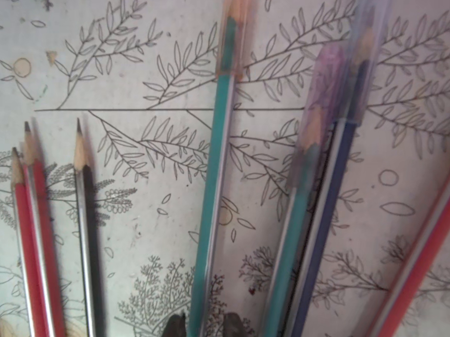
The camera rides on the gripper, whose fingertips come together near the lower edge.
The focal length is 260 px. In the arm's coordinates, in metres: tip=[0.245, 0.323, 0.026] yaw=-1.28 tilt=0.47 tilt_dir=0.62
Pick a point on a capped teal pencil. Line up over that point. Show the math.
Capped teal pencil: pixel (215, 182)
Where the gripper would land: (208, 318)
Gap right in the picture: about 0.003 m
Gap up in the picture: about 0.052 m
Picture right, in the arm's axes = (cos(yaw), sin(yaw)) = (cos(-1.28), sin(-1.28)) = (0.287, -0.958)
Picture up, in the arm's axes = (-sin(yaw), cos(yaw)) = (0.958, 0.287)
Move = gap right * picture right + gap up * picture up = 0.003 * (0.287, -0.958) + 0.052 * (0.958, 0.287) = (0.051, 0.012) m
Goal = tip + move = (0.245, 0.323) + (0.051, 0.012) = (0.296, 0.335) m
Length of the move = sqrt(0.051^2 + 0.012^2) = 0.052 m
Lined up already (within 0.02 m)? 0.052 >= 0.02, so no
